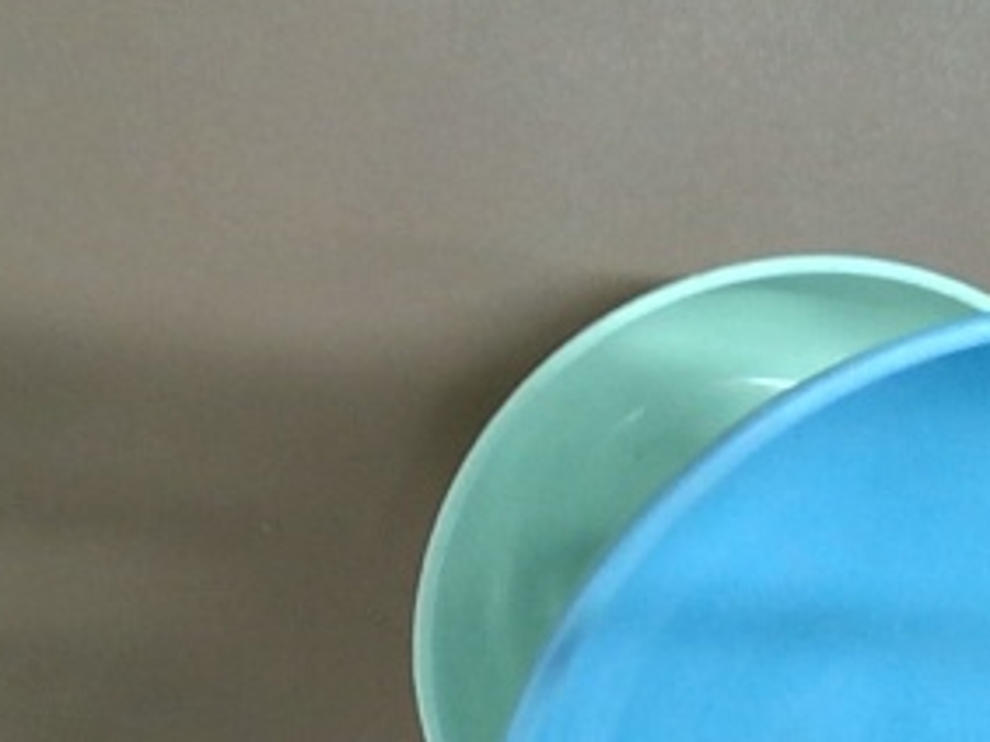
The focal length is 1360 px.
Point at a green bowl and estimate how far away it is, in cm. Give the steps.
Pixel: (613, 418)
Opposite edges: (412, 668), (855, 255)
Size in pixels = √((855 - 412)² + (668 - 255)²) = 606 px
True size ≈ 10.2 cm
Distance from the camera = focal length × true size / size in pixels = 1360 × 10.2 / 606 = 22.9 cm
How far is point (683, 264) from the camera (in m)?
0.276
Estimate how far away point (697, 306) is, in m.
0.228
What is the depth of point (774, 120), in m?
0.273
